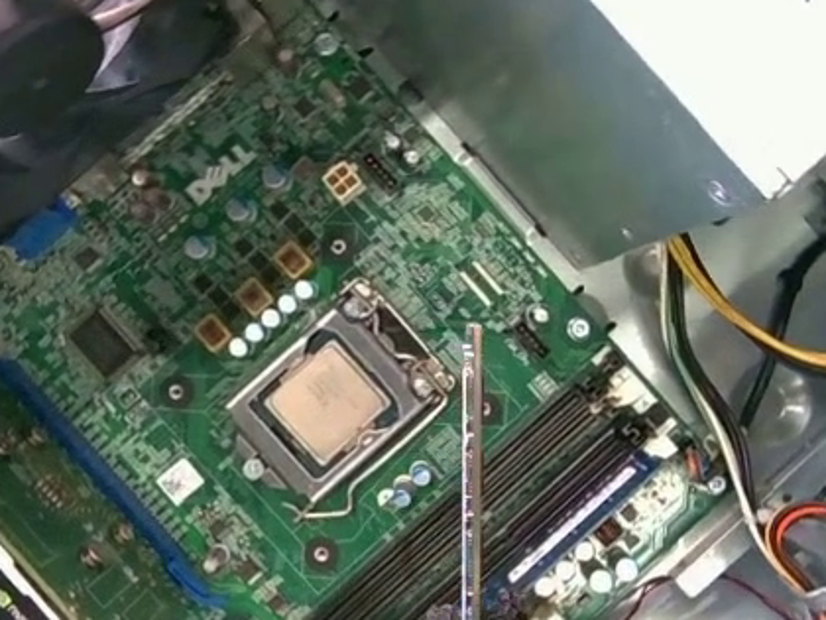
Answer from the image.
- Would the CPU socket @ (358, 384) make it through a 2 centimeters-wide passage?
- no
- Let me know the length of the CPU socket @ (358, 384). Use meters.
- It comes to about 0.070 meters.
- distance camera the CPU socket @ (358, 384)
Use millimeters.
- Approximately 264 millimeters.
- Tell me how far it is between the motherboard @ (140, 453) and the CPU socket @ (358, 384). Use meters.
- I'd say 0.080 meters.
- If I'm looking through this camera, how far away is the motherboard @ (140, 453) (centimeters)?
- Somewhere near 26.9 centimeters.
